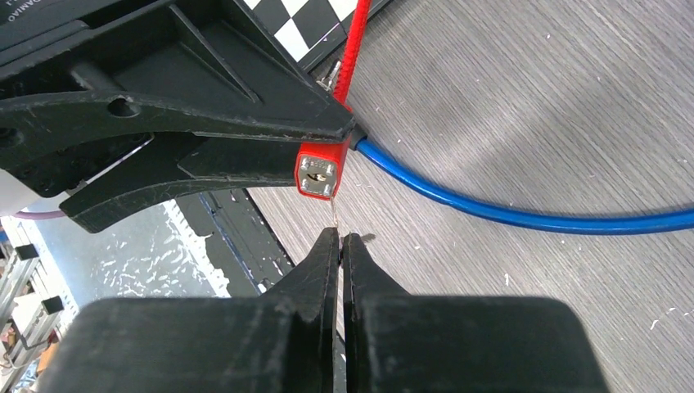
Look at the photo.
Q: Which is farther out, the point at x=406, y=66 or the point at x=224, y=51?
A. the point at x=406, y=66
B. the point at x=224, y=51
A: A
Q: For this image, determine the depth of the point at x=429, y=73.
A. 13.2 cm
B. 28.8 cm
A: B
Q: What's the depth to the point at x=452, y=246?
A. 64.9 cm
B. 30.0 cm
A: B
